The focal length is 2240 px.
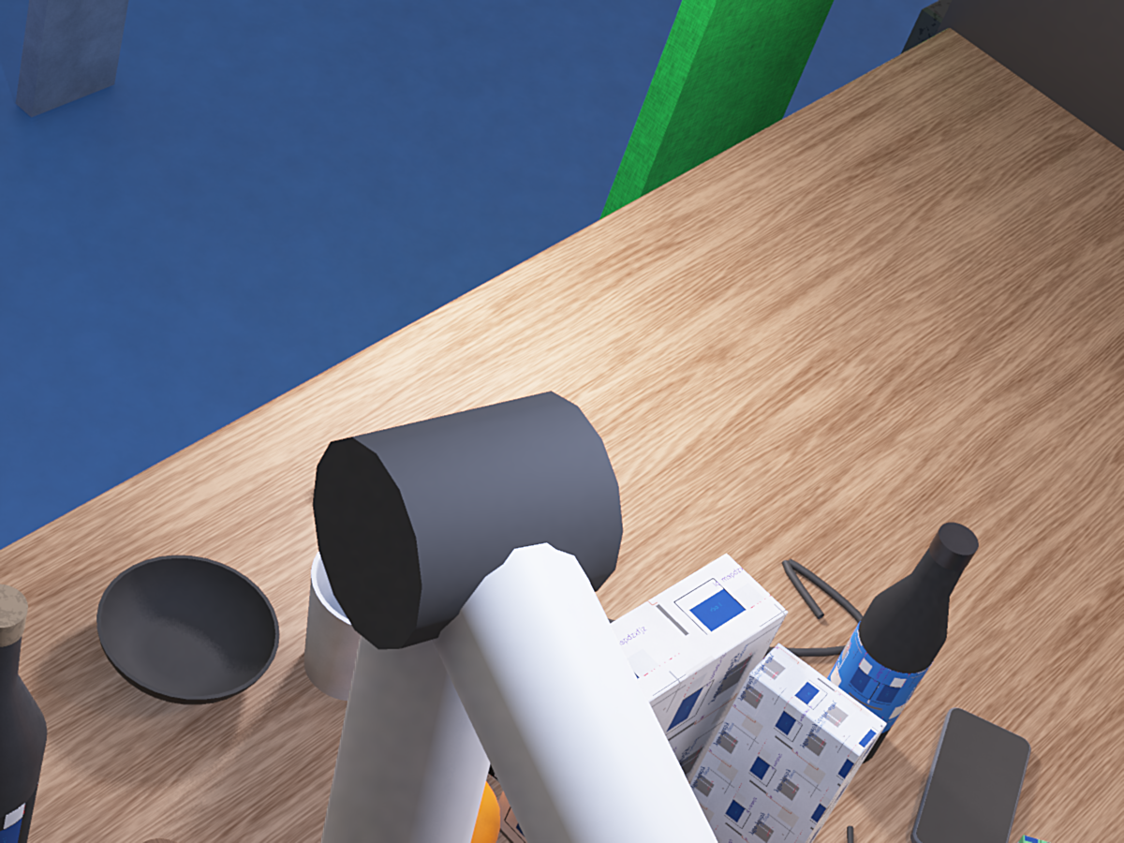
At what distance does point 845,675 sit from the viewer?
164.7 centimetres

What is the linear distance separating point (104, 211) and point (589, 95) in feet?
3.004

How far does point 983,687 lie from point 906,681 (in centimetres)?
18.9

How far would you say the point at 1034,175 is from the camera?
2.319m

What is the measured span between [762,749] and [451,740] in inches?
16.80

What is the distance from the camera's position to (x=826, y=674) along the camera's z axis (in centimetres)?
175.2

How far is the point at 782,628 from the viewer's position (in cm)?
177.3

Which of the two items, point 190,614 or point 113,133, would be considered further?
point 113,133

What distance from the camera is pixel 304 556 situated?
1.689 m

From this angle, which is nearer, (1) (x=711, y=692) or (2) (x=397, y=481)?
(2) (x=397, y=481)

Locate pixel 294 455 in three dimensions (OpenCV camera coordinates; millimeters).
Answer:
(-210, 27, 1759)

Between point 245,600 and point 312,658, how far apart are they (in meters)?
0.069

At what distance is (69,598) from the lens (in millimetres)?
1602

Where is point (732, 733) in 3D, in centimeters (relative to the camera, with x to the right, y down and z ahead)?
(11.6, 21.4, 152.8)

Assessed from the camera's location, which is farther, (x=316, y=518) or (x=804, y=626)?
(x=804, y=626)

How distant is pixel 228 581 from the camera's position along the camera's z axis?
63.77 inches

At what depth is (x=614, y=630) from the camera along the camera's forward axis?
4.784 ft
